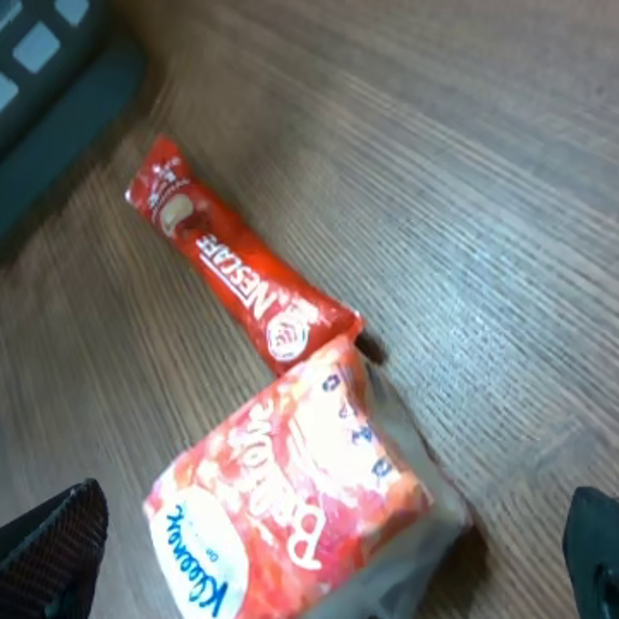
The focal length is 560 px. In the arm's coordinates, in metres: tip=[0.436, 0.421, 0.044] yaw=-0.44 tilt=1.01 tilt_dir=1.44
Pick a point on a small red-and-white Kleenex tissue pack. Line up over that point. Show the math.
Small red-and-white Kleenex tissue pack: at (308, 514)
Spot straight below the gripper: (381, 529)
Gap right in the picture: about -0.016 m
Gap up in the picture: about 0.004 m
Picture right, in the arm's axes = (cos(yaw), sin(yaw)) = (cos(-0.44), sin(-0.44)) = (0.905, -0.426)
Picture up, in the arm's axes = (-sin(yaw), cos(yaw)) = (0.426, 0.905)
Move = gap right * picture right + gap up * picture up = -0.016 * (0.905, -0.426) + 0.004 * (0.426, 0.905) = (-0.013, 0.010) m
Goal = tip + move = (0.436, 0.421) + (-0.013, 0.010) = (0.423, 0.431) m
Length of the move = sqrt((-0.013)^2 + 0.010^2) = 0.016 m
Lined up to begin with (within 0.02 m)? 0.016 < 0.02, so yes
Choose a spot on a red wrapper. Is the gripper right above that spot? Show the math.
Red wrapper: at (289, 315)
Spot straight below the gripper: (381, 529)
Gap right in the picture: about -0.035 m
Gap up in the picture: about 0.065 m
Picture right, in the arm's axes = (cos(yaw), sin(yaw)) = (cos(-0.44), sin(-0.44)) = (0.905, -0.426)
Picture up, in the arm's axes = (-sin(yaw), cos(yaw)) = (0.426, 0.905)
Move = gap right * picture right + gap up * picture up = -0.035 * (0.905, -0.426) + 0.065 * (0.426, 0.905) = (-0.004, 0.074) m
Goal = tip + move = (0.436, 0.421) + (-0.004, 0.074) = (0.432, 0.495) m
Length of the move = sqrt((-0.004)^2 + 0.074^2) = 0.074 m
Lined up (within 0.02 m)? 0.074 >= 0.02, so no
